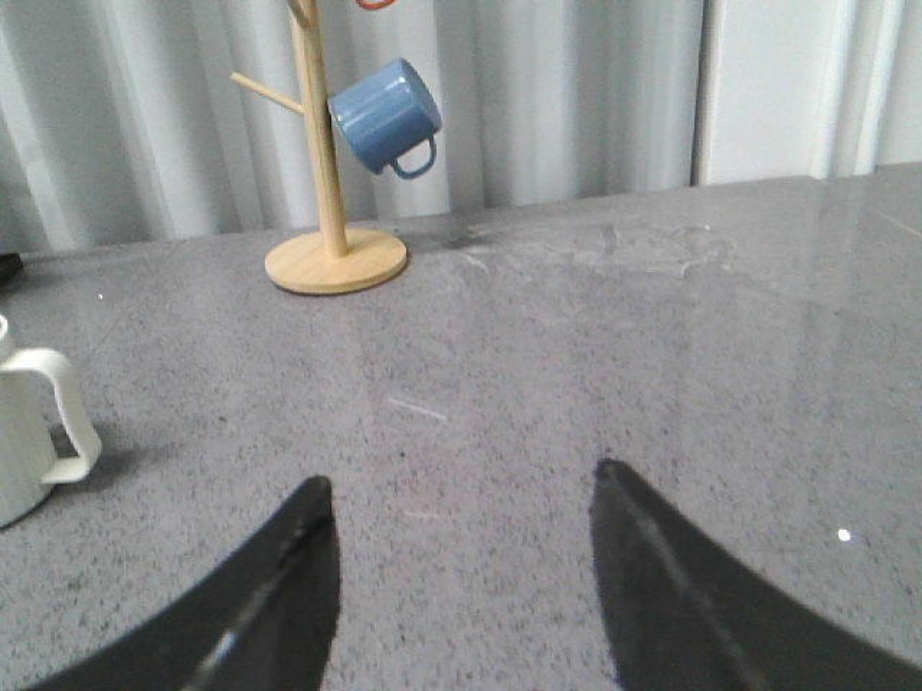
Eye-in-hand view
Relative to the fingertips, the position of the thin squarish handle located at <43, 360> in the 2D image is higher.
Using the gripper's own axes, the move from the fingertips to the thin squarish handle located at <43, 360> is 8.2 inches to the left, 2.7 inches down and 9.0 inches forward.
